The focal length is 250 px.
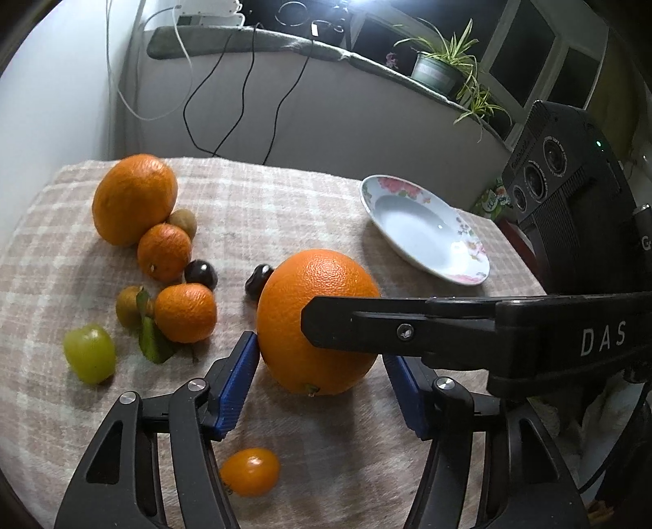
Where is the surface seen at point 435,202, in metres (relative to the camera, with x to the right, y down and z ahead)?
(0.160, -0.095, 0.316)

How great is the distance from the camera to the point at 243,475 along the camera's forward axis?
7.7 centimetres

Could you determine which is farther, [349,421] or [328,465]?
[349,421]

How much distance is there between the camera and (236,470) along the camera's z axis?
0.254 ft

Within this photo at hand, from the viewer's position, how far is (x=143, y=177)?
4.94 inches

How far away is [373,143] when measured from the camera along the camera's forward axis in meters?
0.58

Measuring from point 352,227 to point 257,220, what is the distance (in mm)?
99

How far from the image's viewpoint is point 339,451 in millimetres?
112

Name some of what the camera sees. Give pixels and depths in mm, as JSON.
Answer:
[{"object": "checked cloth", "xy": [310, 211], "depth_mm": 254}]

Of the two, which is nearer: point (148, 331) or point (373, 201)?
point (148, 331)

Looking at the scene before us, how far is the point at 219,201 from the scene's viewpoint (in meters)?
0.22

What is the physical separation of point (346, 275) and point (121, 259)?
0.541ft

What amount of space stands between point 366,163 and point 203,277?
1.972 feet

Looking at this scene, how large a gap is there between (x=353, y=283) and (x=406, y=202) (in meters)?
0.24

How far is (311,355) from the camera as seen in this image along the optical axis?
0.322ft

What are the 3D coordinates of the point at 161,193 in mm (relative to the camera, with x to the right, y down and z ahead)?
(-110, -53, 141)

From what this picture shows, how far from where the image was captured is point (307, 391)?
104 mm

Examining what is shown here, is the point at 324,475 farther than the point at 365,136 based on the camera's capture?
No
